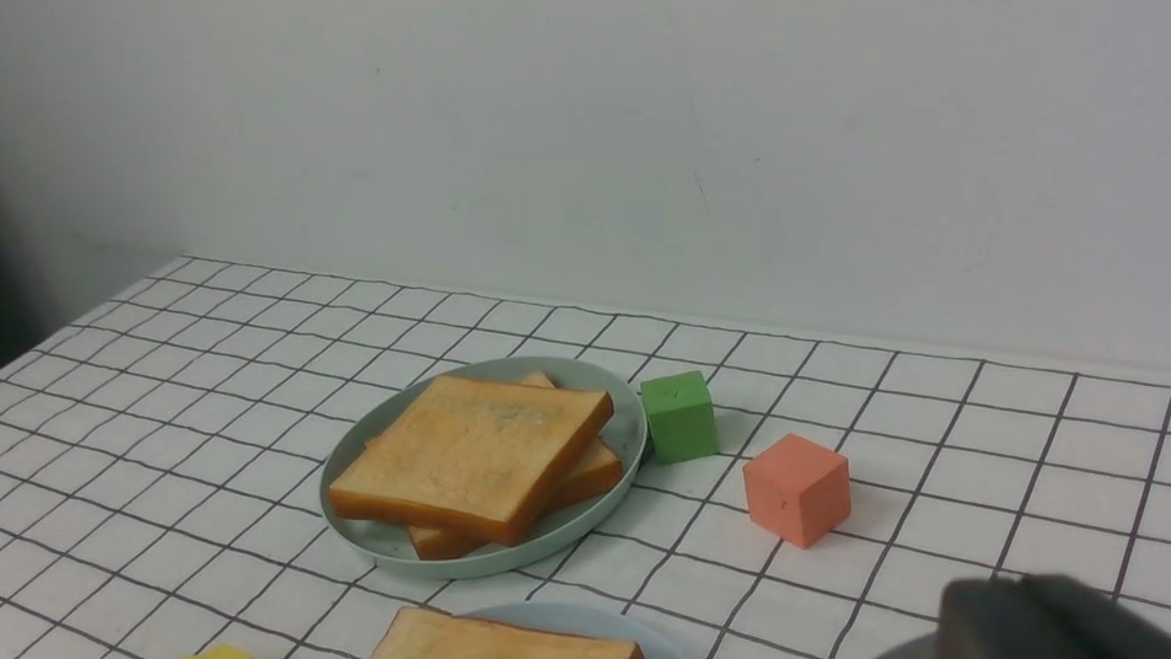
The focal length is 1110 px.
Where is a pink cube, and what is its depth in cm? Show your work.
Location: (799, 472)
Edges: (755, 520), (843, 457)
Size in pixels = √((843 − 755)² + (520 − 457)²) = 108 px
Real size ≈ 5.3 cm
Distance from the camera = focal length × real size / size in pixels = 1110 × 5.3 / 108 = 54.5 cm
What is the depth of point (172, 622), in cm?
58.0
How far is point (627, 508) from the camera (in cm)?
58.1
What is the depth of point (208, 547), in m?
0.629
